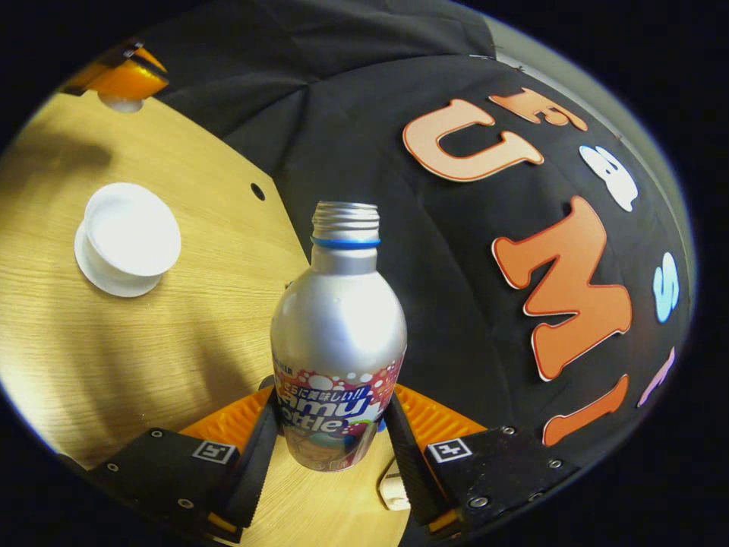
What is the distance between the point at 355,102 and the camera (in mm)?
466

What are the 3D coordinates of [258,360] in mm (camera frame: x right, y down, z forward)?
(-126, 121, 260)

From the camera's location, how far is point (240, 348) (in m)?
0.24

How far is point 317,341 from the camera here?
8.4 centimetres

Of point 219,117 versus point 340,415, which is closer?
point 340,415

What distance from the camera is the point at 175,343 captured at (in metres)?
0.17

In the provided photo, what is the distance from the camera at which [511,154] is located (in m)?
0.42

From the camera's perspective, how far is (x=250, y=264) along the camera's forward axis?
0.36m

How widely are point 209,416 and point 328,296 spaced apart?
9.2 centimetres

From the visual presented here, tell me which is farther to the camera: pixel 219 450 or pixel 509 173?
pixel 509 173

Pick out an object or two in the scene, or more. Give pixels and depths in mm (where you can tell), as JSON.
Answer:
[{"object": "open teacup", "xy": [131, 229]}, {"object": "bottle", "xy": [339, 333], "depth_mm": 85}]

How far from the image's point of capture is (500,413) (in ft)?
1.18

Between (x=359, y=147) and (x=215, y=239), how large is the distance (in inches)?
15.93

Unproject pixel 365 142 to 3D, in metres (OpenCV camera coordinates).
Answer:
(0.014, -0.350, 0.502)

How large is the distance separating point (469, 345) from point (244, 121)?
32.39 inches

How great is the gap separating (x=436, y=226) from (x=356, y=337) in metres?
0.43

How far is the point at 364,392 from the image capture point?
91mm

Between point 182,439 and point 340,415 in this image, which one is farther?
point 340,415
